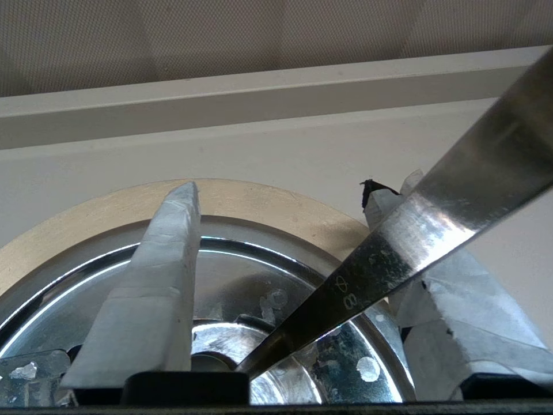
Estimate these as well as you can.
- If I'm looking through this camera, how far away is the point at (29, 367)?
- 142 millimeters or so.
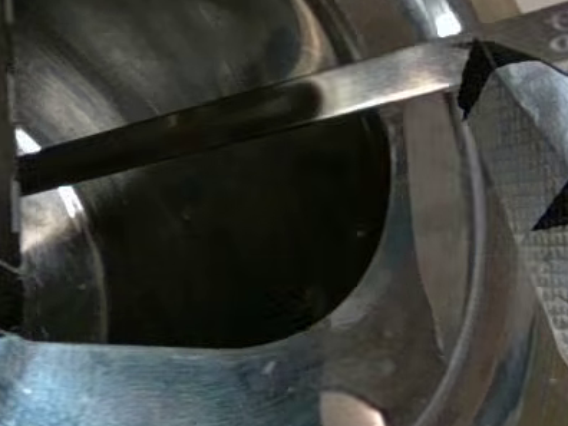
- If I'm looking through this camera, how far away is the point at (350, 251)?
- 236 millimeters or so.
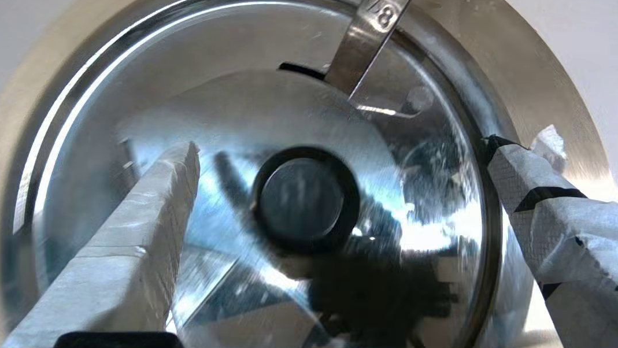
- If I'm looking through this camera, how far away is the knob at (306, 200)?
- 105 millimeters or so.
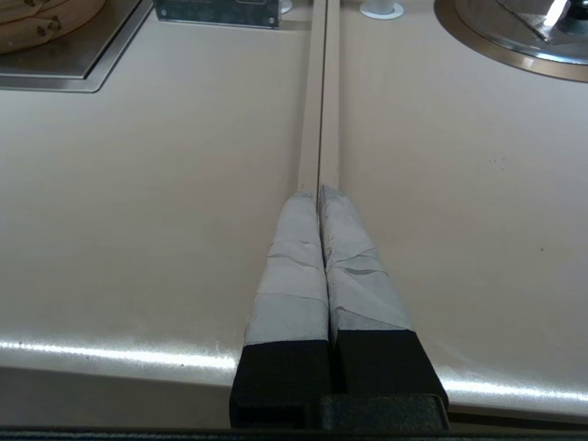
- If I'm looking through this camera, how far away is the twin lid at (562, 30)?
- 478 millimeters or so.
